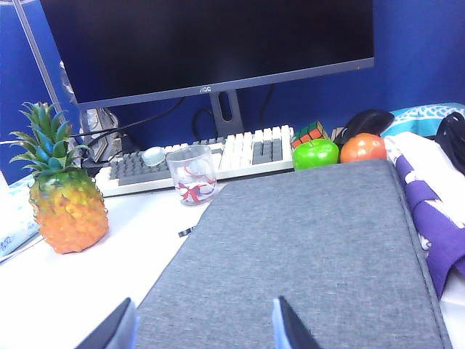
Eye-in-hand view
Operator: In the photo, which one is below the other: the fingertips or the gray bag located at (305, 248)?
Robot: the fingertips
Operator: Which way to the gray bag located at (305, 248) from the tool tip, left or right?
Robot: right
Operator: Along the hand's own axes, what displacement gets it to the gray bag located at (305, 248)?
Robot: 8.2 centimeters to the right, then 18.5 centimeters down, then 21.3 centimeters forward
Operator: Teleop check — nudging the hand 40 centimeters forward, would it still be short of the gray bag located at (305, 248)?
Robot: no
